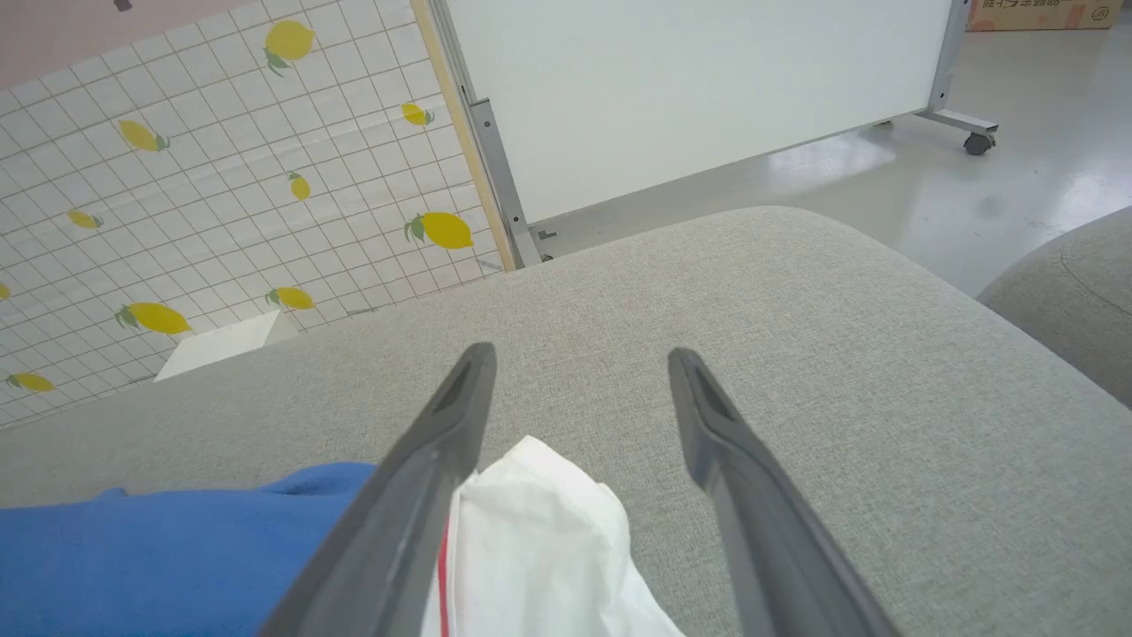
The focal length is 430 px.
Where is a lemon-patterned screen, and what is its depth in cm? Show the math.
Pixel: (221, 203)
Edge pixels: (155, 35), (243, 318)
Size in the image = √((243 − 155)² + (318 − 35)²) = 296 px
Real size ≈ 49.2 cm
Distance = focal length × real size / size in the image = 430 × 49.2 / 296 = 71.5 cm
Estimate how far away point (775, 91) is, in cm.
99.2
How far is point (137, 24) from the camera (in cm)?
56.5
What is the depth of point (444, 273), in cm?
89.7
